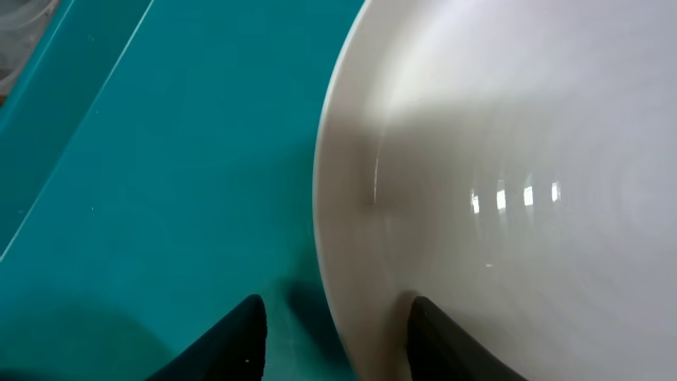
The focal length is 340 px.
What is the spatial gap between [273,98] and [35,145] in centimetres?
8.9

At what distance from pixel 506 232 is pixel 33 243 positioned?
6.41 inches

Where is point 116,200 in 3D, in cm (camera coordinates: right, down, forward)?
(-7.7, 0.4, 12.1)

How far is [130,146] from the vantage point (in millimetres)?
120

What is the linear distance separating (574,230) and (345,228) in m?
0.061

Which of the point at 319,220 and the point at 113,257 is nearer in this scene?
the point at 319,220

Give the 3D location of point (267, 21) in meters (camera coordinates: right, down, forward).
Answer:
(-0.022, -0.055, 0.112)

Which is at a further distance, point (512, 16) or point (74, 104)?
point (74, 104)

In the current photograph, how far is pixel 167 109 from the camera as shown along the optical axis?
0.118 m

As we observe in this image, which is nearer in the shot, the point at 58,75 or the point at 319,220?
the point at 319,220

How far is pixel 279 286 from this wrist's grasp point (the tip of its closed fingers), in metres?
0.023

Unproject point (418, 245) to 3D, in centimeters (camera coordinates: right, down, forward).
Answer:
(2.3, 1.6, 9.7)

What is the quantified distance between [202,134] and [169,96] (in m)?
0.019

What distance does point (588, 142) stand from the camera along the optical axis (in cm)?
9.0

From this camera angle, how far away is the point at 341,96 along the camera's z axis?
0.314ft

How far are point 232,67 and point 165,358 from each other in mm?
101

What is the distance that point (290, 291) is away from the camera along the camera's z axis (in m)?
0.108

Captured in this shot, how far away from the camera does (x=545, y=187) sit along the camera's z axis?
9.1 cm

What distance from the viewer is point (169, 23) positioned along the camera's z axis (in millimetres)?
118

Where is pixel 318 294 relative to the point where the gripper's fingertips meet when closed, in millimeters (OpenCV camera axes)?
(-5, -2, 11)

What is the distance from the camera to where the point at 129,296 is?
119mm

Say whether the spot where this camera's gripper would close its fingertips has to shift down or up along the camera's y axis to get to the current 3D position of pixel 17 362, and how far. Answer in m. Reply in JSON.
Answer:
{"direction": "down", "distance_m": 0.029}

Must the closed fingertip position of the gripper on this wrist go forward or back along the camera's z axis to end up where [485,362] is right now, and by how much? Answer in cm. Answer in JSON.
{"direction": "back", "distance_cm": 3.5}

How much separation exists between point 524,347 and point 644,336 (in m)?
0.030

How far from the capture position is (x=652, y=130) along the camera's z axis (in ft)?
0.294
